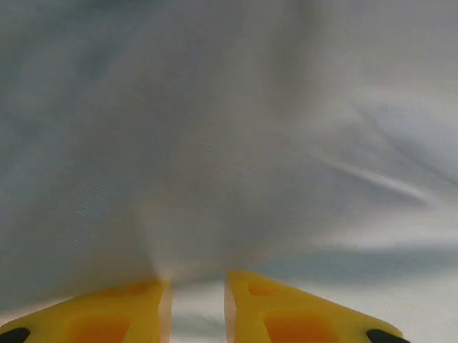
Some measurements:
Q: fingertip offset to the cloth @ x=183, y=94 in gripper frame in inches?
Answer:
0.1 in to the left, 1.7 in up and 0.6 in forward
